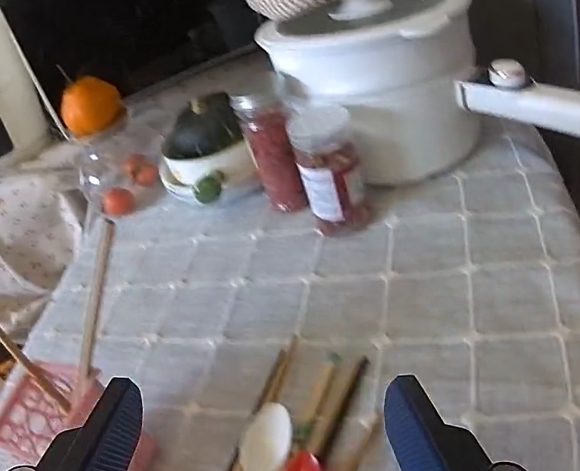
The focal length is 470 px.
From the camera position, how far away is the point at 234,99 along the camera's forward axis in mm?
447

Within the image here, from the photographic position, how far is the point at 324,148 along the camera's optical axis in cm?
40.6

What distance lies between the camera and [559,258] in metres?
0.353

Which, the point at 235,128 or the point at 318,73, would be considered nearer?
the point at 318,73

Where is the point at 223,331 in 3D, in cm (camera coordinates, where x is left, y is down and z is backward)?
(5.9, 8.6, -41.1)

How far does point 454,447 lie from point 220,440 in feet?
0.909

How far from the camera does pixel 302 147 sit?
1.350 ft

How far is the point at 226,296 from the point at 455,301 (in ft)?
0.694

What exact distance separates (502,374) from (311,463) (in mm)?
148

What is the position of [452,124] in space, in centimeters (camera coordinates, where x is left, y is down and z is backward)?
(-16.6, -11.4, -45.0)

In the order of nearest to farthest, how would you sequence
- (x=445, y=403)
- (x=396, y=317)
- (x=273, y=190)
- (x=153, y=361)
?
(x=445, y=403)
(x=396, y=317)
(x=153, y=361)
(x=273, y=190)

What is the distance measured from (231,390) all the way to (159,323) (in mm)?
121

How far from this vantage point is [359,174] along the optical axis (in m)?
0.431

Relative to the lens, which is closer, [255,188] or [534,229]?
[534,229]

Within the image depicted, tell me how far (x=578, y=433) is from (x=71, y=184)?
725 mm

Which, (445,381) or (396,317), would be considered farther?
(396,317)

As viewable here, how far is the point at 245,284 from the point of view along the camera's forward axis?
45.1 centimetres

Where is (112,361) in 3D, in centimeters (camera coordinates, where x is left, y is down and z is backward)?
(17.1, 12.0, -41.7)

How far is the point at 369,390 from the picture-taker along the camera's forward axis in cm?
32.4

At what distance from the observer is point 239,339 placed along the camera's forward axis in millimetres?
399

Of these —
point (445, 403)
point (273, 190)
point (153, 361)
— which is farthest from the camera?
point (273, 190)

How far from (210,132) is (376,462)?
402mm

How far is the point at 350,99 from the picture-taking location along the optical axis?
16.75 inches
